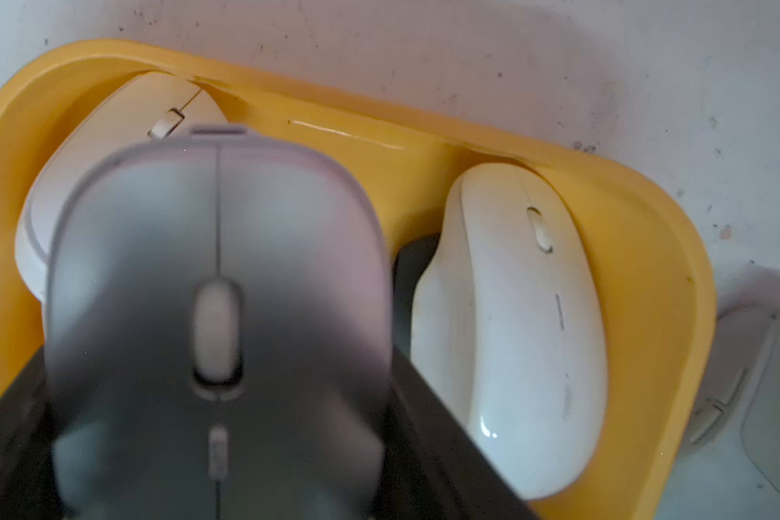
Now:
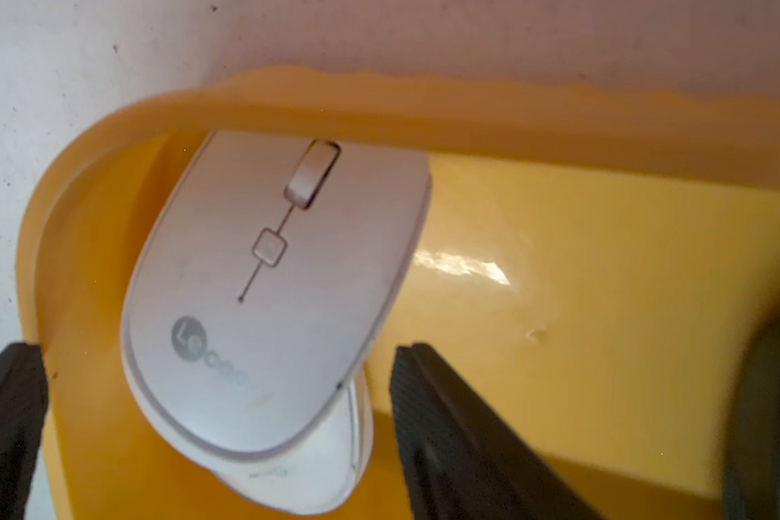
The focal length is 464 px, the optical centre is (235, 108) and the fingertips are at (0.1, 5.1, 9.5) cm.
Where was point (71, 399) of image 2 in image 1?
out of view
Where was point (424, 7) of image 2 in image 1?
[242, 53]
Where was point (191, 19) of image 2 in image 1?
[105, 33]
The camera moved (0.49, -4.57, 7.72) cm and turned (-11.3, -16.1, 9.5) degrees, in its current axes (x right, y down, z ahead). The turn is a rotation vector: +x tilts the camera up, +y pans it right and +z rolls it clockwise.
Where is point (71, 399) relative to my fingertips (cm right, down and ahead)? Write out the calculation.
Match in image 1: out of view, so can't triangulate
Depth by eye ≈ 11.7 cm
Right of the camera ≈ -4.1 cm
Down from the camera ≈ 6.9 cm
From the fingertips = (right, down, depth) - fingertips = (-4.1, 6.9, 11.7) - (0.1, 5.1, 9.5) = (-4.2, 1.8, 2.2) cm
Would the fingertips close on that exact spot? no
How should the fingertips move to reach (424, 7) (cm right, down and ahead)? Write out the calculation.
Match in image 1: (242, 53)
Lens distortion: small
Without the rotation = (242, 53) rotated by (11.3, 16.1, -9.5) degrees = (361, -60)
Disparity in y = -60 - 7 = -67 px
Pixels from centre = -60 - 108 = -168 px
Depth = (focal length * move down - pixels from centre * move ahead) / disparity = (464 * (-4.57) - (-168) * 7.72) / (-67) = (-2120.48 - (-1296.96)) / (-67) = -823.52 / (-67) = 12.3 cm
Right of the camera ≈ 5.0 cm
Down from the camera ≈ -2.5 cm
From the fingertips = (right, down, depth) - fingertips = (5.0, -2.5, 12.3) - (0.1, 5.1, 9.5) = (4.9, -7.6, 2.8) cm
Would the fingertips close on that exact spot? no
